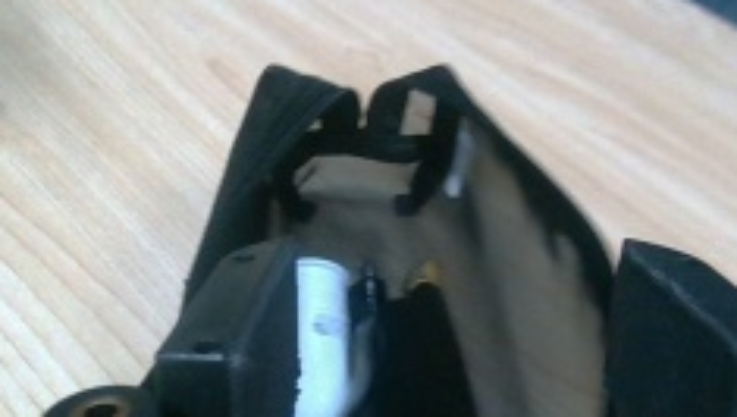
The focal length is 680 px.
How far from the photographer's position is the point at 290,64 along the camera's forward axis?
30.9cm

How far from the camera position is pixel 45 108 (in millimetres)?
271

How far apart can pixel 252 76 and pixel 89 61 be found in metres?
0.067

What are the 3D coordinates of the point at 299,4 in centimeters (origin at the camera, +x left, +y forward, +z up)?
(3.3, 34.0, 9.8)

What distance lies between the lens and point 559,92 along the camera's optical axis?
0.321 m

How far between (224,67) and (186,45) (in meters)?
0.022

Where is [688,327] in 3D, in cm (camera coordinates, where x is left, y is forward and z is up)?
(-3.8, 7.9, -1.4)

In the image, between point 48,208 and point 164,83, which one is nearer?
point 48,208

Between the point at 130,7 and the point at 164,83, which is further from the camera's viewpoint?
the point at 130,7

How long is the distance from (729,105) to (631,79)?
49mm

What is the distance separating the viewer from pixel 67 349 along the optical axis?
20.5 cm

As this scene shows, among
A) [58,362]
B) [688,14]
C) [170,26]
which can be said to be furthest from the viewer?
[688,14]

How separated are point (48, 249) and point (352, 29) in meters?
0.173

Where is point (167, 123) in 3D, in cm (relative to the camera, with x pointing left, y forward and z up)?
(7.9, 27.4, 3.3)

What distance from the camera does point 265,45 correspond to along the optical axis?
12.42 inches

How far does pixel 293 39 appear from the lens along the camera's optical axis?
0.321 meters

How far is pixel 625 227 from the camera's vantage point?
26.8cm

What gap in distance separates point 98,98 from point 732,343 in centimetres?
26.1

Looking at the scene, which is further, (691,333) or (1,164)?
(1,164)

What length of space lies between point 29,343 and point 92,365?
0.021 m

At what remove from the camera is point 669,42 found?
1.186 feet

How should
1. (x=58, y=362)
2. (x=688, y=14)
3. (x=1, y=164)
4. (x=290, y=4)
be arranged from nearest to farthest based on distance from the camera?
(x=58, y=362), (x=1, y=164), (x=290, y=4), (x=688, y=14)

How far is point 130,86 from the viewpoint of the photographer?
28.6cm
